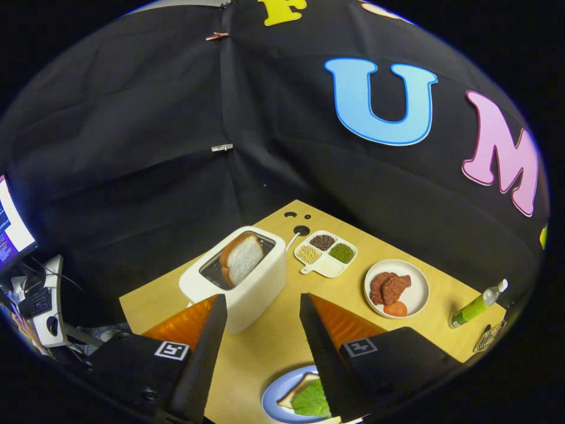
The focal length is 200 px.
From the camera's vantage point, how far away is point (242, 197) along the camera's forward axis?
1.026 metres

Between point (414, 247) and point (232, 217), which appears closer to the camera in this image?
point (414, 247)

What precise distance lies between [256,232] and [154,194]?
0.583 m

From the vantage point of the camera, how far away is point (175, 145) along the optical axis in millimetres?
689

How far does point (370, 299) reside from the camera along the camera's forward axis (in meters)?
0.409

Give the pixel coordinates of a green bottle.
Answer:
(475, 305)

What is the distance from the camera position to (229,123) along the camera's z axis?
0.803 metres

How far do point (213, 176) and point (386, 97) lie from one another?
0.810 metres

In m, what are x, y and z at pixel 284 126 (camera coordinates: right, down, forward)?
(0.016, -0.389, 0.714)

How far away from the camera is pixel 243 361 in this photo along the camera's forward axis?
282mm

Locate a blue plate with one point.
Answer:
(274,399)

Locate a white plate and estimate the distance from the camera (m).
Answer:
(415,294), 0.405 m

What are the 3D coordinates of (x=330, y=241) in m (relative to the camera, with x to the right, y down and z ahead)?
(0.153, 0.104, 0.604)

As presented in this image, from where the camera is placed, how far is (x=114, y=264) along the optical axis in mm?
637

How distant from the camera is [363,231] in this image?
708mm

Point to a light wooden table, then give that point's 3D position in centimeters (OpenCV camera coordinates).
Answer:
(265,347), at (-2.8, 32.3, 31.9)

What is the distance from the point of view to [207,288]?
11.29 inches

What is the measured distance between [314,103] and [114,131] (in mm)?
736

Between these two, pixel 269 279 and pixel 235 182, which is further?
pixel 235 182

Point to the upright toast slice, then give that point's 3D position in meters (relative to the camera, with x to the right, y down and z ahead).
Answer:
(242, 258), at (-0.068, 0.090, 0.324)

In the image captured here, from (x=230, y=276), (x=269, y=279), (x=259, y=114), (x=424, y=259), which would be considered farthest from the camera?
(x=259, y=114)

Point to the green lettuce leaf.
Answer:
(312, 399)
